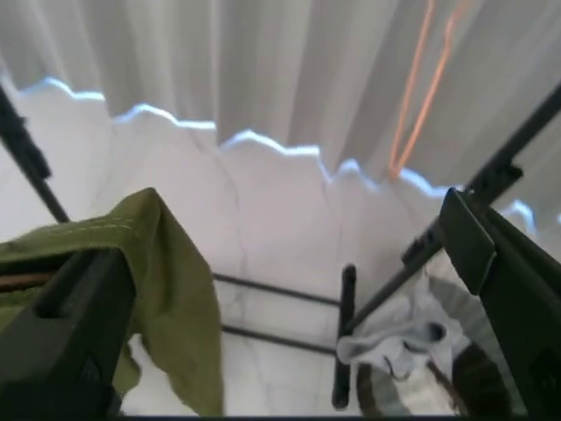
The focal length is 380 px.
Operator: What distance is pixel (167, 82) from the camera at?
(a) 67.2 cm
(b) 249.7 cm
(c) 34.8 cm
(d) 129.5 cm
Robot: (d) 129.5 cm
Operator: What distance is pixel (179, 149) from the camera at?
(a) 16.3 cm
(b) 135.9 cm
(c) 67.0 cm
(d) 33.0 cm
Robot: (b) 135.9 cm
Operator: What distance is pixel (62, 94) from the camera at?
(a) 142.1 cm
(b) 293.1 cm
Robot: (a) 142.1 cm
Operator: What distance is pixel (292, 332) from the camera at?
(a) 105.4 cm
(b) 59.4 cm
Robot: (a) 105.4 cm
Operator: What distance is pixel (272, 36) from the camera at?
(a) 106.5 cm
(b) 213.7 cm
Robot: (a) 106.5 cm
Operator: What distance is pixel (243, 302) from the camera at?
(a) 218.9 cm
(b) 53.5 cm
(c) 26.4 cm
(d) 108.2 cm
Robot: (d) 108.2 cm
